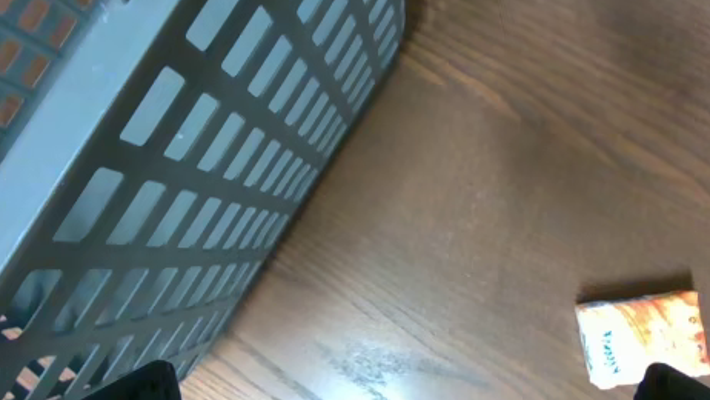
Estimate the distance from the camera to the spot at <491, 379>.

Around 34.3 cm.

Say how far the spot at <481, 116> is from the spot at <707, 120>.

That's roughly 16.0 cm.

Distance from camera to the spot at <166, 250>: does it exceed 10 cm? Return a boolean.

true

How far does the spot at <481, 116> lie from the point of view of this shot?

It's roughly 37.2 cm from the lens.

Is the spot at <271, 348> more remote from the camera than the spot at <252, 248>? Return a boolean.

true

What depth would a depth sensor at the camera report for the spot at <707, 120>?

Somewhere near 33.3 cm.

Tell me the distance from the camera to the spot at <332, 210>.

Roughly 38.9 cm from the viewpoint.

